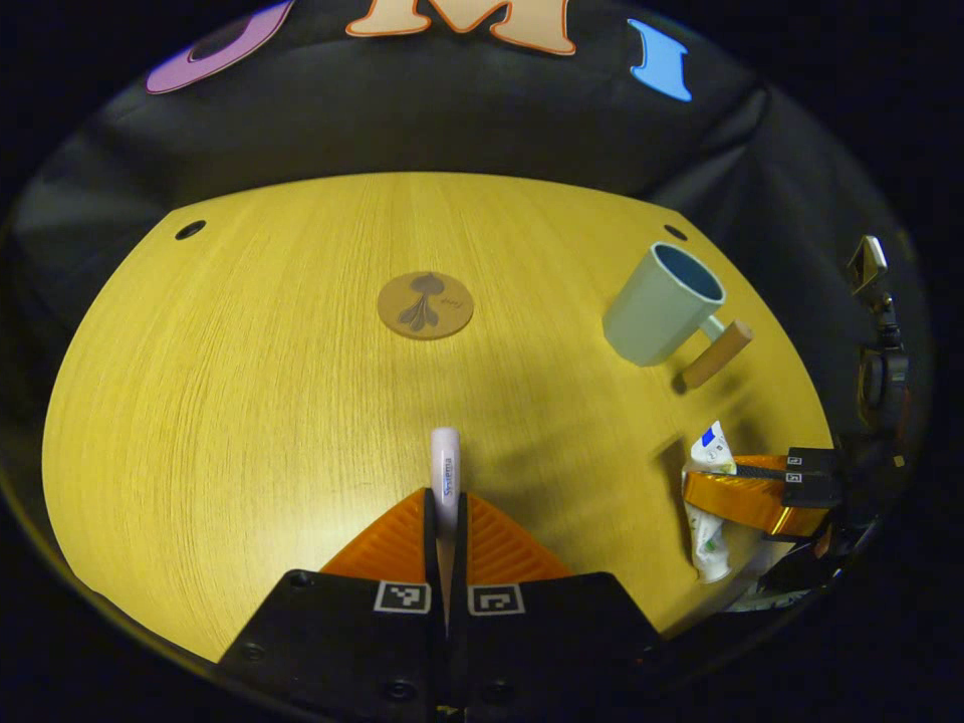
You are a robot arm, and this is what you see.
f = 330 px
> How much is the width of the coaster? In millimeters, please. Leave out the unit.
86
> In this picture, how far from the camera is the wooden handle at pixel (x=729, y=342)? In millimeters, please. Leave out the unit.
174
> Need the farther of the coaster and the cup from the camera.
coaster
